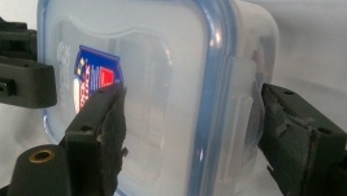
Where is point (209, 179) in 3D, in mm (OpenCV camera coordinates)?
(10, 22, 77)

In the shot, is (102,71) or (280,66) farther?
(280,66)

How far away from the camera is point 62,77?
0.454 ft

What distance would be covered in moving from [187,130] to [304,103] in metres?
0.036

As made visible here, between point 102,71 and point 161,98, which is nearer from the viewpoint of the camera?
point 161,98

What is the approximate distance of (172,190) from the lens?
0.272 feet

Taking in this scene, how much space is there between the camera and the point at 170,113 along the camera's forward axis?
0.265 ft

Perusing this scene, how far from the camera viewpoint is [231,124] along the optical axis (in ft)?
0.243

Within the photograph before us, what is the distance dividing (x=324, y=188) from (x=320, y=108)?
0.057 metres

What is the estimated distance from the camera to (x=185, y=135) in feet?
0.255

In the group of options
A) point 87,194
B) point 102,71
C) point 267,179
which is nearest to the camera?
point 87,194

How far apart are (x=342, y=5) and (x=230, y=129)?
93mm

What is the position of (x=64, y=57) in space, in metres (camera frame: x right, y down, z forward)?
(-0.053, -0.020, 0.134)

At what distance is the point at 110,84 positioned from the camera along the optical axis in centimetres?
9.6

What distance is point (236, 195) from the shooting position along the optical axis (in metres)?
0.133

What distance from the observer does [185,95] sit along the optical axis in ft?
0.247

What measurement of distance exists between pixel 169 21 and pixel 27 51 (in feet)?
0.495

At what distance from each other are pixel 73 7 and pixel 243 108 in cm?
8.6

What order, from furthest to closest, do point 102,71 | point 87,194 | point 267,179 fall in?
point 267,179 > point 102,71 > point 87,194

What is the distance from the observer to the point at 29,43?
0.186 meters

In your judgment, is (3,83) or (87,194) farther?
(3,83)

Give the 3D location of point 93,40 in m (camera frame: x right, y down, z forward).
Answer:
(-0.031, -0.022, 0.108)
